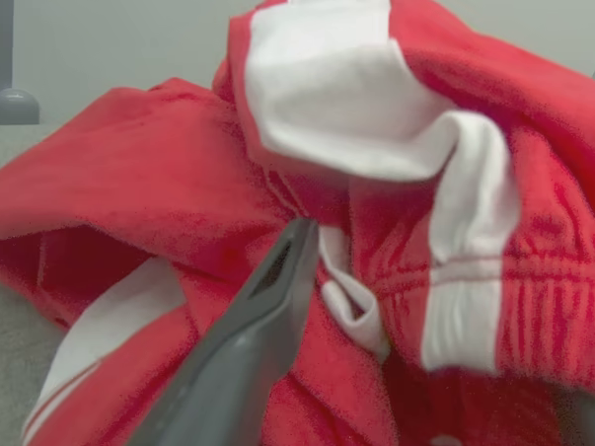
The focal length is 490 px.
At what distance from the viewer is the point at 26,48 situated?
51.3 cm

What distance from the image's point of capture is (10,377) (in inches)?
6.61

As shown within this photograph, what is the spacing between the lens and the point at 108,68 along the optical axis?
0.555 metres

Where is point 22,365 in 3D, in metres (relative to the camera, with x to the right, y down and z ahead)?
(-0.083, 0.044, 0.172)

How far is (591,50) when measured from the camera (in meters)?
0.920

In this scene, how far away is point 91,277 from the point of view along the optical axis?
0.175 m

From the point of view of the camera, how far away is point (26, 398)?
0.163 meters

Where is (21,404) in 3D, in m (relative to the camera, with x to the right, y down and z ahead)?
(-0.079, 0.053, 0.161)

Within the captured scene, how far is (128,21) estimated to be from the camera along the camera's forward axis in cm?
53.1

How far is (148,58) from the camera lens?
0.566m

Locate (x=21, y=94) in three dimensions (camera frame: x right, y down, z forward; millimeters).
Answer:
(-265, -127, 538)

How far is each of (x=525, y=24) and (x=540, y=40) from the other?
0.063 metres

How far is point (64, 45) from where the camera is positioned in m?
0.524
